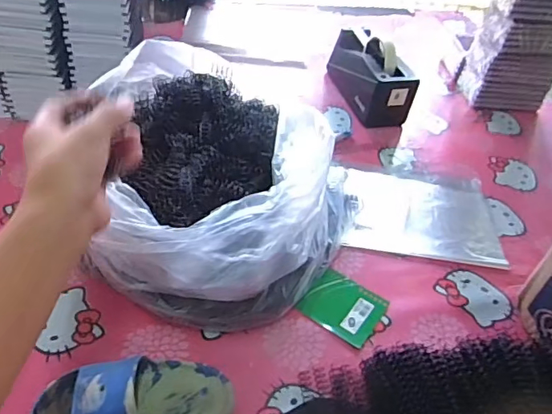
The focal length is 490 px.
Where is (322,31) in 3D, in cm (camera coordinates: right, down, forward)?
(10.9, -42.0, 119.3)

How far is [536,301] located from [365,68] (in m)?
0.457

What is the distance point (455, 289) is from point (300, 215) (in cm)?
25.8

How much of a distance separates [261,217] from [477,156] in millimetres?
529

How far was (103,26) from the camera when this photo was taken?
0.672m

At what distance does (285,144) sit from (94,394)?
329 millimetres

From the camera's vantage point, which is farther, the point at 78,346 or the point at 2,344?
the point at 78,346

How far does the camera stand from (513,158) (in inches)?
33.79

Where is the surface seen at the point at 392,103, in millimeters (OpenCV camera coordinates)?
(192, -170, 832)

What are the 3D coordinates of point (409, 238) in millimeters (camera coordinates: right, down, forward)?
(186, 44, 705)

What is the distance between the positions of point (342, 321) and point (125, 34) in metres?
0.486

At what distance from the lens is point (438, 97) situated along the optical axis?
102.2 cm

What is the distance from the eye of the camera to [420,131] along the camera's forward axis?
0.892 meters

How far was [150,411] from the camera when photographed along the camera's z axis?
0.447 metres

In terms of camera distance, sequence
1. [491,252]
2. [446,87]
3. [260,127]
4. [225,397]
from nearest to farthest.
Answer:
[225,397]
[260,127]
[491,252]
[446,87]

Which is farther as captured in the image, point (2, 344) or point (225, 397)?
point (225, 397)

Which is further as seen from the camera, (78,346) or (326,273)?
(326,273)

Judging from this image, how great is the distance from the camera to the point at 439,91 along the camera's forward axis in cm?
103.7

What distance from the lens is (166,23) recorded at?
3.580ft

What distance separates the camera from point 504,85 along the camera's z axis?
3.025 ft

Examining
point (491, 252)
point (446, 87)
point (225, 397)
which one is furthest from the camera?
point (446, 87)

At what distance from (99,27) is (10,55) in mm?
135

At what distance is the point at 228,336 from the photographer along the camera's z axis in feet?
1.744
